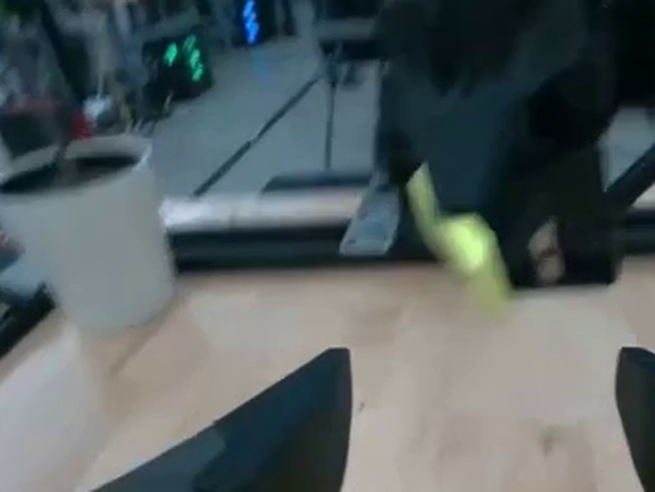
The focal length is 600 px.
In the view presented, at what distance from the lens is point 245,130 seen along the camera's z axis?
13.821 feet

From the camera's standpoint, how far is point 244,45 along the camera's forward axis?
5687 mm

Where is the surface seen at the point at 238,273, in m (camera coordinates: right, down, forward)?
(-0.088, 0.029, 0.638)

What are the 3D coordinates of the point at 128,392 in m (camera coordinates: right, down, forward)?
(-0.152, 0.115, 0.498)

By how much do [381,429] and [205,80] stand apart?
203.78 inches

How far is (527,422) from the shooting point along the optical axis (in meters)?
0.377

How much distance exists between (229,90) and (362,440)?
5.160m

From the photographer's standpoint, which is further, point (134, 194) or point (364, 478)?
point (134, 194)

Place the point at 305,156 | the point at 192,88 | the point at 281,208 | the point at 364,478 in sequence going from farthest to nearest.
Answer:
the point at 192,88
the point at 305,156
the point at 281,208
the point at 364,478

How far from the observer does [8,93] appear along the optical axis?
14.766 feet

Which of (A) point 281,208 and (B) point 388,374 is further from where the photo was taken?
(A) point 281,208

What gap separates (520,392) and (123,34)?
4963mm

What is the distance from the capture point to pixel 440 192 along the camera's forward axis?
0.149 metres

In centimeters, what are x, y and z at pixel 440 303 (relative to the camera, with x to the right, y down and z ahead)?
(10.0, 5.0, 51.8)

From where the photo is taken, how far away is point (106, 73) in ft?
15.361

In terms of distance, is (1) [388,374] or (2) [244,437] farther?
(1) [388,374]

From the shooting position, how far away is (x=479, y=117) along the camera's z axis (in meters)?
0.159

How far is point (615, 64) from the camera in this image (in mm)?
200

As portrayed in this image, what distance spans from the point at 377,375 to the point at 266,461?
1.285 feet

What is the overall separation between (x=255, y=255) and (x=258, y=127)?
3.728 metres

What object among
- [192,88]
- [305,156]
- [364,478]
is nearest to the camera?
[364,478]

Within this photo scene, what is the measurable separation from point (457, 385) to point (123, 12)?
5004 mm

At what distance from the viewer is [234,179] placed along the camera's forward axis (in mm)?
3444
